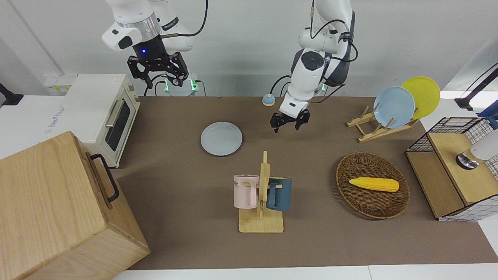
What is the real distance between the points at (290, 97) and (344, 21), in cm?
30.2
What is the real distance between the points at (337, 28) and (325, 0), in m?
0.100
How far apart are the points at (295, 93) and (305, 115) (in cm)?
16.6
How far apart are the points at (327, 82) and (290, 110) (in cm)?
15.9
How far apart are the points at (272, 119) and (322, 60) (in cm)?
28.7
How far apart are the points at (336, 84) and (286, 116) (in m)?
0.205
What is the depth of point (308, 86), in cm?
73.9
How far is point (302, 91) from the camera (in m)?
0.762
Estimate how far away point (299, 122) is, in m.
0.947
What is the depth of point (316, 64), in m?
0.697
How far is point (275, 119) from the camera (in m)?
0.892
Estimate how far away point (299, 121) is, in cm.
93.1
